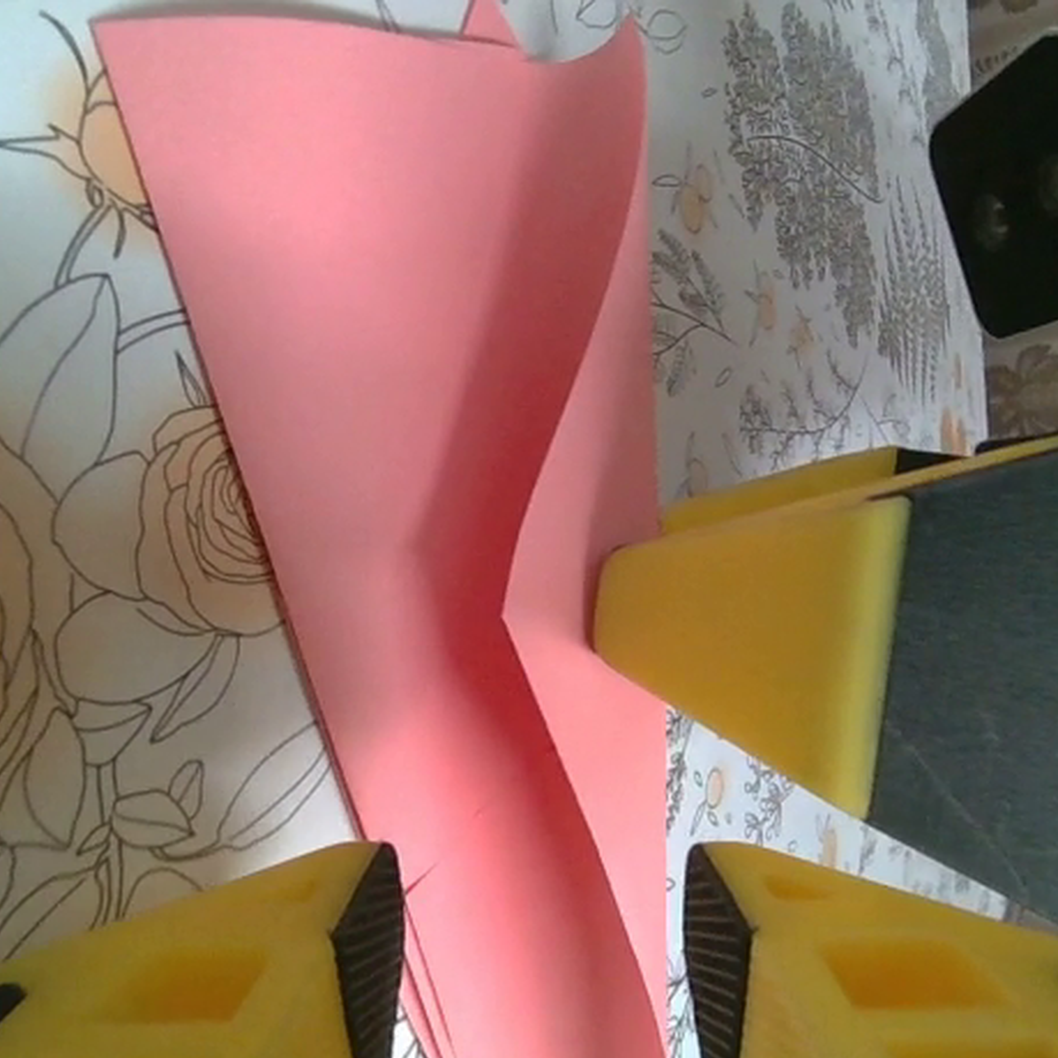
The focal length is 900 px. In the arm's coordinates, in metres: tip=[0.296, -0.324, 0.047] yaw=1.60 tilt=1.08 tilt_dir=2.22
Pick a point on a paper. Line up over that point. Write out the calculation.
Paper: pixel (406, 416)
Going straight down, the gripper lands at: (344, 849)
Gap right in the picture ≈ 0.006 m
Gap up in the picture ≈ 0.054 m
Picture right, in the arm's axes = (cos(yaw), sin(yaw)) = (cos(1.60), sin(1.60)) = (-0.029, 1.000)
Picture up, in the arm's axes = (-sin(yaw), cos(yaw)) = (-1.000, -0.029)
Move = gap right · picture right + gap up · picture up = 0.006 · (-0.029, 1.000) + 0.054 · (-1.000, -0.029) = (-0.054, 0.004) m
New position = tip + move = (0.296, -0.324) + (-0.054, 0.004) = (0.242, -0.320) m
Distance to move = √((-0.054)² + 0.004²) = 0.054 m
Lined up before the move (within 0.02 m)? 0.054 ≥ 0.02, so no
